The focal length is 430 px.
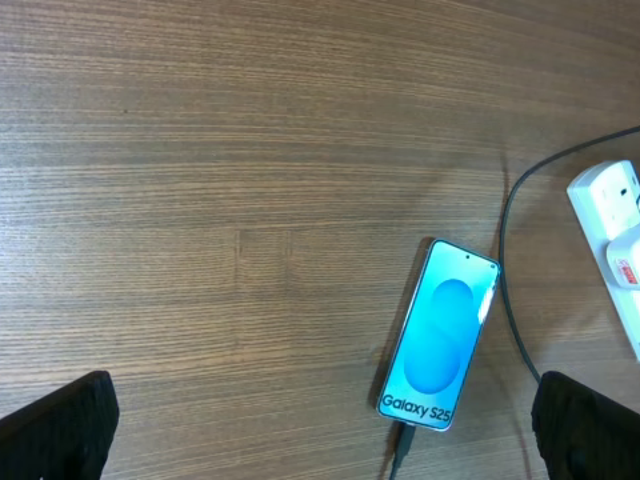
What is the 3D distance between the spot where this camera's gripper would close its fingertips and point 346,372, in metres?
0.248

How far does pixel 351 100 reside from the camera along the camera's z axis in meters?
0.327

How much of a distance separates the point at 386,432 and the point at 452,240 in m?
0.165

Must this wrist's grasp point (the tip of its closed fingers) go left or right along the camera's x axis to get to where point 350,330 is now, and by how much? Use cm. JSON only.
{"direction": "right", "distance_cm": 2.2}

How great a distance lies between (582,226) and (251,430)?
340 mm

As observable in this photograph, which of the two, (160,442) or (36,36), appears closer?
(36,36)

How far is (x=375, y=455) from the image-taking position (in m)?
0.342

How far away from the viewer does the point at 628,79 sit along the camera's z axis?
1.347 feet

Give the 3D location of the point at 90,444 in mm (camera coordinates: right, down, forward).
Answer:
(-45, 40, 85)

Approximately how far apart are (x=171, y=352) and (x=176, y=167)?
0.411 feet

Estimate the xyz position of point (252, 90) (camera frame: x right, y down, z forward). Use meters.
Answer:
(-0.047, -0.105, 0.305)

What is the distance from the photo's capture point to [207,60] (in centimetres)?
29.6

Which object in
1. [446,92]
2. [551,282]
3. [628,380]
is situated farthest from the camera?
[628,380]

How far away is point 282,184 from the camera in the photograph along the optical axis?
0.313 meters

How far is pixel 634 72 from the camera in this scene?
413 millimetres

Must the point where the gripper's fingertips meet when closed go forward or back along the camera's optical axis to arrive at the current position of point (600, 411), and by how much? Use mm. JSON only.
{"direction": "back", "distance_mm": 22}

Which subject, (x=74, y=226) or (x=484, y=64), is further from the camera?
(x=484, y=64)

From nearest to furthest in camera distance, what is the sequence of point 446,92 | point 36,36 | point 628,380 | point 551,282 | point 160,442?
point 36,36 < point 160,442 < point 446,92 < point 551,282 < point 628,380

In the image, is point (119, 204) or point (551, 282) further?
point (551, 282)

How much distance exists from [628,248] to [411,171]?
0.198 metres

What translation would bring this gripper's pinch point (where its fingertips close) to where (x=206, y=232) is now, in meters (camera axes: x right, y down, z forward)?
(-0.079, -0.039, 0.204)

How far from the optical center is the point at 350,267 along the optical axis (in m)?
0.330

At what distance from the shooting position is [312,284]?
12.68 inches

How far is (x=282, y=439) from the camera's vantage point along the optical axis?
31.9 cm

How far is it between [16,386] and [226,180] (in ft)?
0.599

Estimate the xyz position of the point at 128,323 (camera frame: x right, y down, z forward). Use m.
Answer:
(-0.126, 0.055, 0.286)

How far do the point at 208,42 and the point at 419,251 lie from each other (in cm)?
21.9
